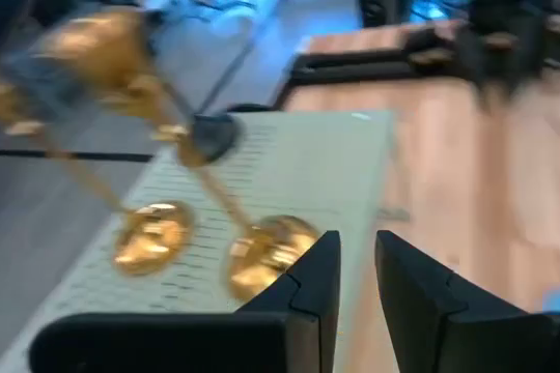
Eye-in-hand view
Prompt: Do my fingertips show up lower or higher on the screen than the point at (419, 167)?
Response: Lower.

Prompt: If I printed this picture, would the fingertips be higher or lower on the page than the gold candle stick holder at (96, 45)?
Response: Lower.

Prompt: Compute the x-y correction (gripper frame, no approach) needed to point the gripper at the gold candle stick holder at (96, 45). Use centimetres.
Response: 9 cm left; 6 cm up.

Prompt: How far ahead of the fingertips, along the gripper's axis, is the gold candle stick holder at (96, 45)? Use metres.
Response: About 0.02 m.

